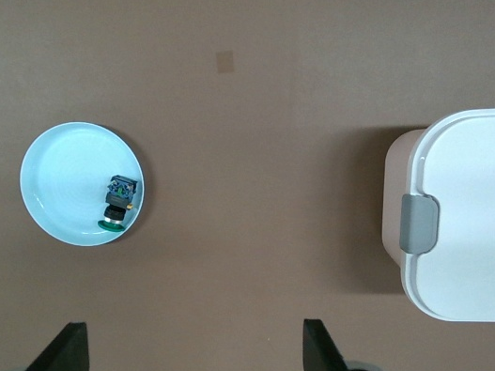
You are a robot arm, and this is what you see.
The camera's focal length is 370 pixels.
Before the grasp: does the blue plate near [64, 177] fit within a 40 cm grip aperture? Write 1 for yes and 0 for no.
1

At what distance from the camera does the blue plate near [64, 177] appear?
54.9 cm

